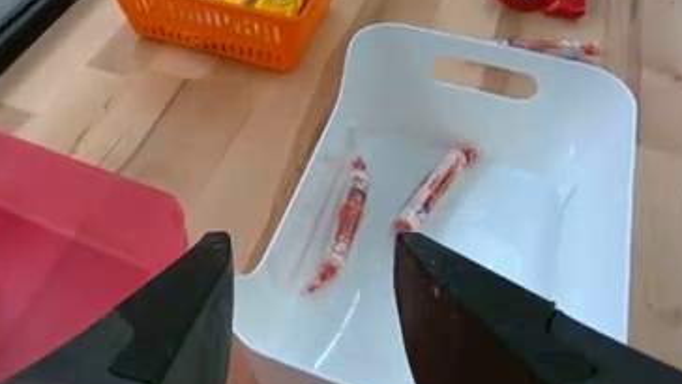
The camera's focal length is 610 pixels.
Question: camera to the surface at (220, 349) distance pls
(a) 8.9 centimetres
(b) 20.6 centimetres
(c) 5.8 centimetres
(d) 13.5 centimetres
Answer: a

Question: Does the surface at (501, 178) lie beyond 21 centimetres of the camera?
(a) Yes
(b) No
Answer: a

Question: Is the surface at (338, 12) farther from the camera than the surface at (446, 44), or is it the other way around?
(a) the surface at (338, 12)
(b) the surface at (446, 44)
Answer: a

Question: Distance of the surface at (609, 83) from the lens?
(a) 30.7 centimetres
(b) 57.1 centimetres
(c) 106.1 centimetres
Answer: a

Question: What's the camera depth reading for the surface at (287, 32)?
(a) 79.4 centimetres
(b) 38.1 centimetres
(c) 8.8 centimetres
(d) 18.3 centimetres
Answer: b

Question: depth of the surface at (336, 326)
(a) 30.3 centimetres
(b) 46.7 centimetres
Answer: a

Question: How far is the surface at (336, 326) located from the surface at (609, 83)?
(a) 17.7 centimetres
(b) 47.8 centimetres
(c) 78.5 centimetres
(d) 29.0 centimetres
Answer: a

